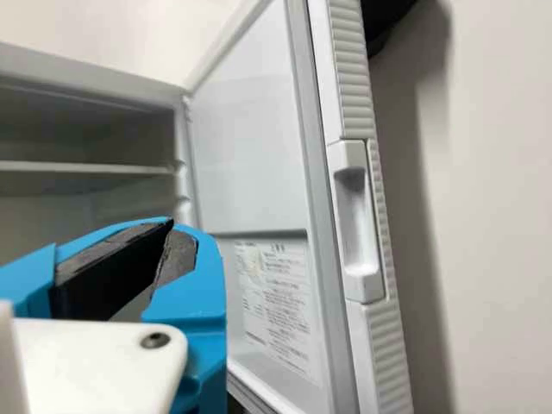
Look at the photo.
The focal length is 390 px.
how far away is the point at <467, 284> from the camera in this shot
23.9cm
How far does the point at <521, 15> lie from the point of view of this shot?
20.2cm
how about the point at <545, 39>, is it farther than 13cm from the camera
yes
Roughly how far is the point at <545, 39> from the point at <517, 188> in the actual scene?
7.6cm
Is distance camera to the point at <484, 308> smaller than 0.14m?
no
